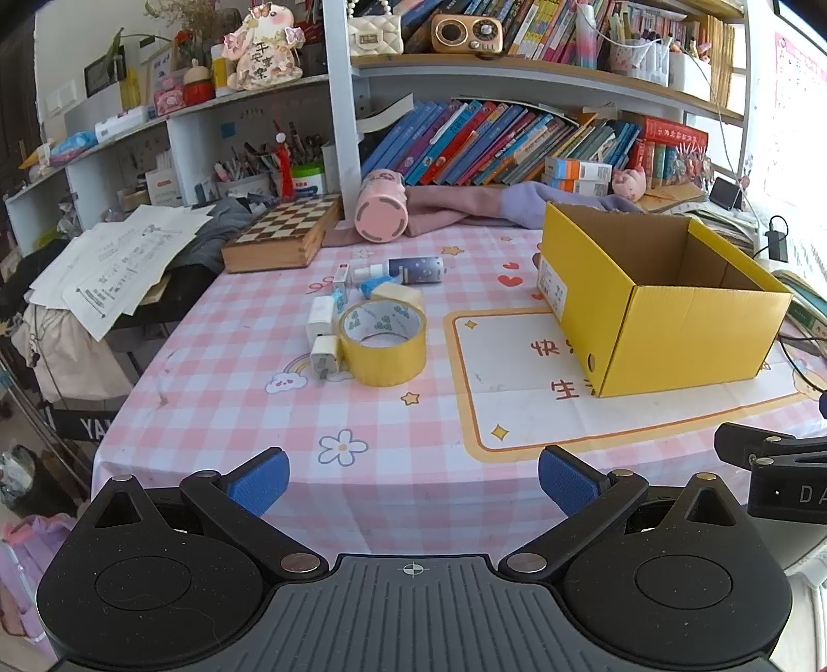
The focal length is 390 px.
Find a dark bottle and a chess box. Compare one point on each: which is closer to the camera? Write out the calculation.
Dark bottle: at (416, 270), depth ~ 49.3 cm
Chess box: at (284, 235), depth ~ 55.9 cm
Comparison: 49.3 < 55.9
Closer: dark bottle
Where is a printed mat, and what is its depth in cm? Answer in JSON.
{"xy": [517, 408], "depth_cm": 32.9}
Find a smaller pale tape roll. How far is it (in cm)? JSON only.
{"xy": [399, 295], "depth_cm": 40.9}
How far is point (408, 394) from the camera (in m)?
0.35
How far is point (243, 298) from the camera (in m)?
0.51
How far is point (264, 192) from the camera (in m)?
0.84
